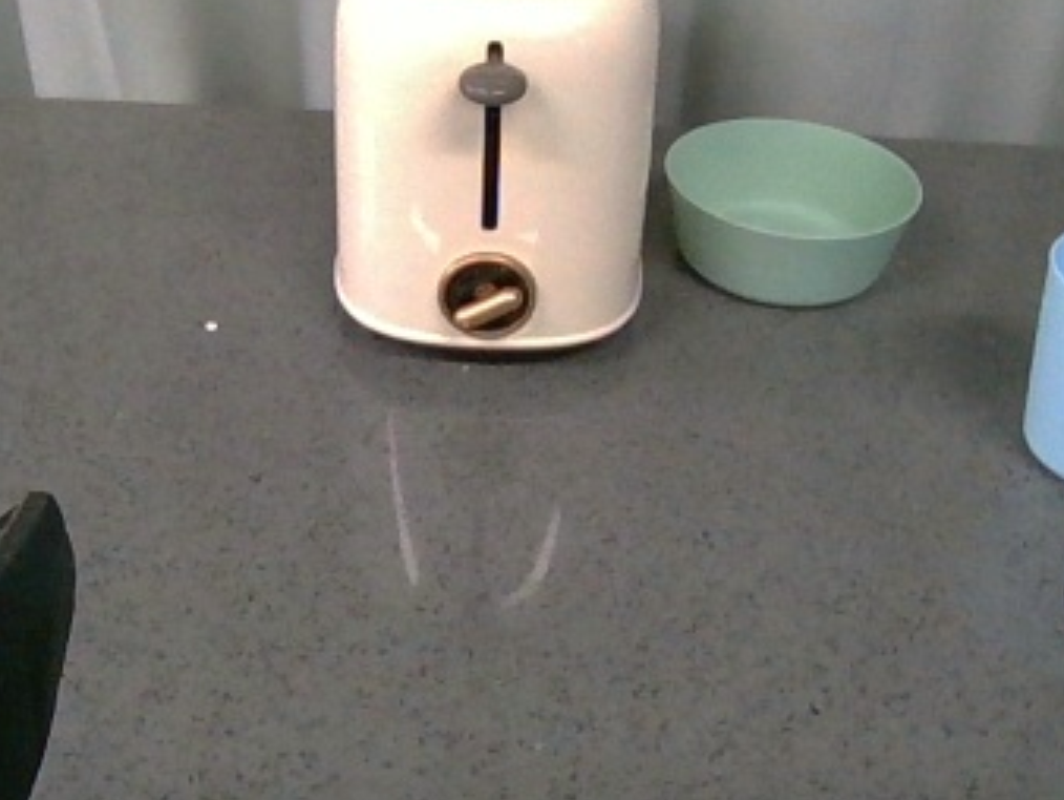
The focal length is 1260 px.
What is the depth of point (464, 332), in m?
0.51
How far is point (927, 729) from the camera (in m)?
0.38
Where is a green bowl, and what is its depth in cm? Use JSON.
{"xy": [788, 209], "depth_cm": 65.1}
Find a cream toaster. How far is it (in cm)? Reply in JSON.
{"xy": [489, 74], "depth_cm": 44.8}
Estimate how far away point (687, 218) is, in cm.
58.1
